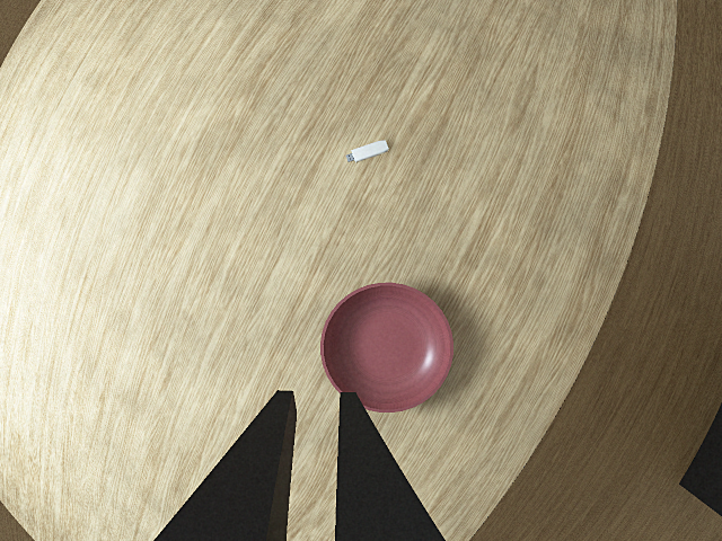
The segment joining the plug at (368, 151) and the bowl at (387, 346) has a length of 19 centimeters.
Of the bowl at (387, 346) and the surface at (666, 349), the one sitting further away is the surface at (666, 349).
The estimated depth of the plug at (368, 151) from the camera is 36 centimeters.
As the crow flies, the surface at (302, 132) to the surface at (314, 285) is 16 centimeters.
The actual distance between the surface at (397, 87) and the surface at (666, 349) is close to 113 centimeters.
The direct distance between the surface at (292, 11) and the surface at (158, 91) works out to 20 centimeters.
The camera sees the surface at (314, 285) at a depth of 37 centimeters.
The photo places the surface at (397, 87) at a depth of 37 centimeters.
